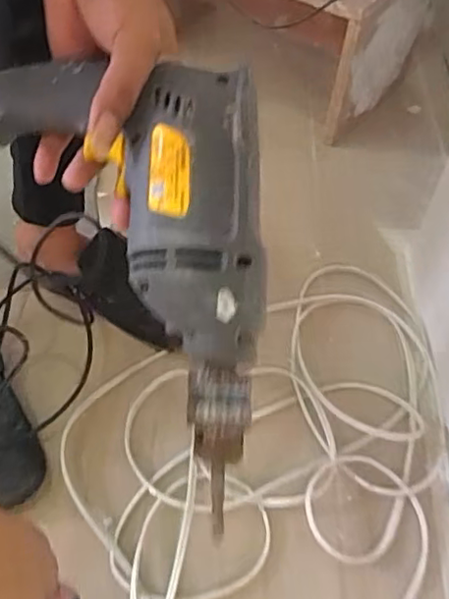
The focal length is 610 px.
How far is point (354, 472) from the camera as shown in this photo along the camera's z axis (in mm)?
711

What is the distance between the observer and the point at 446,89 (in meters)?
1.139

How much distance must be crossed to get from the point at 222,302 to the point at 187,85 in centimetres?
12.2

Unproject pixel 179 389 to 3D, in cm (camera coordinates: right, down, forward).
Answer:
(-5.9, 10.6, 76.4)

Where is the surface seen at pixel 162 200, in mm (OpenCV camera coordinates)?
(-32, -52, 308)

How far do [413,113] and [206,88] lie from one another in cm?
82.5

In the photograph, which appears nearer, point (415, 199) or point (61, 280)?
point (61, 280)

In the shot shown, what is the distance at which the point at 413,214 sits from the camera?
0.992 metres

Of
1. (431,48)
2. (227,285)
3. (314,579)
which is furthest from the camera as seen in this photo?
(431,48)

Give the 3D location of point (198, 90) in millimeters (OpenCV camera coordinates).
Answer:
(-14, -115, 324)

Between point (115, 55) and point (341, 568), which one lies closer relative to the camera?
point (115, 55)

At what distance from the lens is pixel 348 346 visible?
0.805 metres

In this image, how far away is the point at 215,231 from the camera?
0.306m

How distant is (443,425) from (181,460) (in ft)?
0.958

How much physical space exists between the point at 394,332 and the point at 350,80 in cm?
38.5

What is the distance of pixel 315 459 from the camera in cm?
70.6

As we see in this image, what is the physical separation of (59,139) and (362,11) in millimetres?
630

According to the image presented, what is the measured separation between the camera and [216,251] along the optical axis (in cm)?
30.5

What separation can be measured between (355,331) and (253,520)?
0.881 feet

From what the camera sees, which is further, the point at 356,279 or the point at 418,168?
the point at 418,168

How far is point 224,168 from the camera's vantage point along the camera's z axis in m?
0.312

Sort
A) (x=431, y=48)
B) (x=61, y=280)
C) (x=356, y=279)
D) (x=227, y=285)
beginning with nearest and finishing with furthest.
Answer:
(x=227, y=285), (x=61, y=280), (x=356, y=279), (x=431, y=48)

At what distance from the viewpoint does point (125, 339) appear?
2.586 feet
